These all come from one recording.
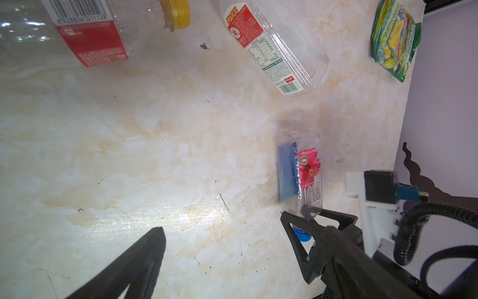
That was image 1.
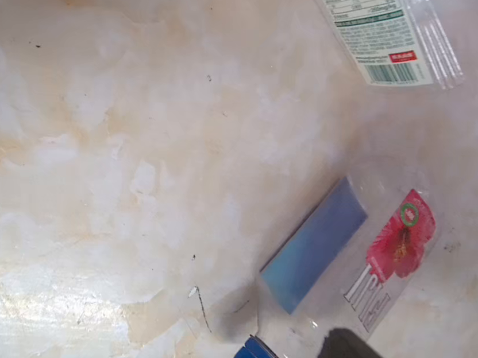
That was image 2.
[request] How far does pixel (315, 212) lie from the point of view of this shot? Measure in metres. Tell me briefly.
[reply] Close to 0.294 meters.
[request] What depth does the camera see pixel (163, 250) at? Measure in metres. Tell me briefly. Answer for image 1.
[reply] 0.098 meters.
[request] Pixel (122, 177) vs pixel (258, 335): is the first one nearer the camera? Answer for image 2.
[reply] yes
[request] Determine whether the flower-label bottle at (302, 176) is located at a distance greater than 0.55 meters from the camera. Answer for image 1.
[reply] no
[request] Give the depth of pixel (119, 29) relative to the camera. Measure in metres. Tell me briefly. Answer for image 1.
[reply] Depth: 0.120 meters.
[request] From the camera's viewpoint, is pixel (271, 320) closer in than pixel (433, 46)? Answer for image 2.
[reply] no
